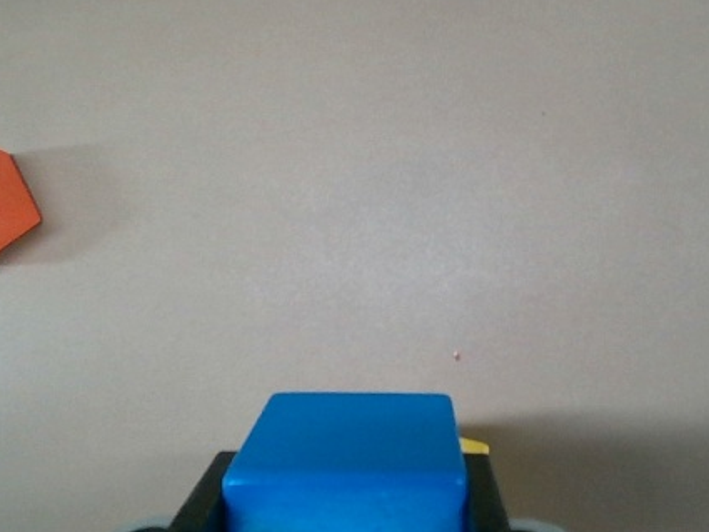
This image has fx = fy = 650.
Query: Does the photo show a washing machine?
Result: No
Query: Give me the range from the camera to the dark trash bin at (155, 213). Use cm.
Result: Not found
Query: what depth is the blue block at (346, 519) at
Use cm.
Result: 14.5 centimetres
